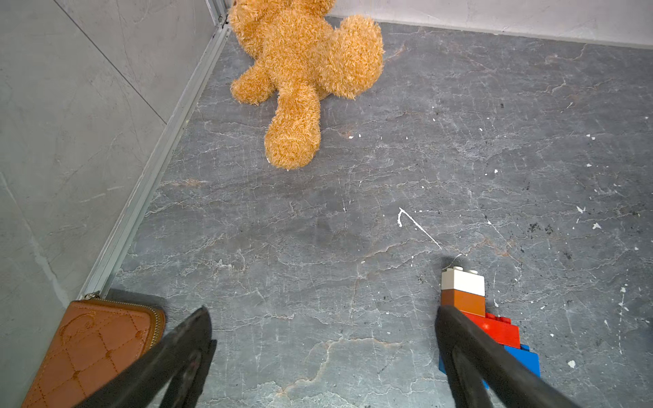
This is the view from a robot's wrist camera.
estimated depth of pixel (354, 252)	29.0 cm.
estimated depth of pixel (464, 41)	43.0 cm.
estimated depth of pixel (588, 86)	38.5 cm.
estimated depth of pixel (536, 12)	41.6 cm.
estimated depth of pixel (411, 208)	31.0 cm.
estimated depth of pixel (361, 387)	23.8 cm.
